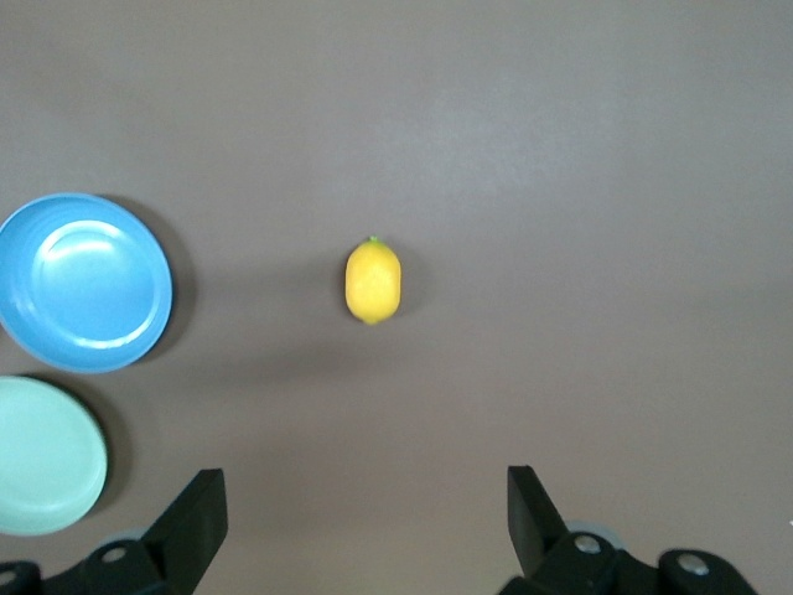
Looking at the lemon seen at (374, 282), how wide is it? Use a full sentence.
To fit around the lemon seen at (374, 282), the fingers should spread 60 mm.

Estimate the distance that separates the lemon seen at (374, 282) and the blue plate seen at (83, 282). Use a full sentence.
The distance from the lemon seen at (374, 282) to the blue plate seen at (83, 282) is 340 mm.

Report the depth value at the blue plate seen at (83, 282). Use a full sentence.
The camera is separated from the blue plate seen at (83, 282) by 544 mm.

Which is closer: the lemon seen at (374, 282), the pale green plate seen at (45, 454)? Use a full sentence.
When the lemon seen at (374, 282) and the pale green plate seen at (45, 454) are compared by distance to the camera, the closer is the lemon.

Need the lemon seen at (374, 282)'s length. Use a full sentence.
Lengthwise, the lemon seen at (374, 282) comes in at around 93 mm.

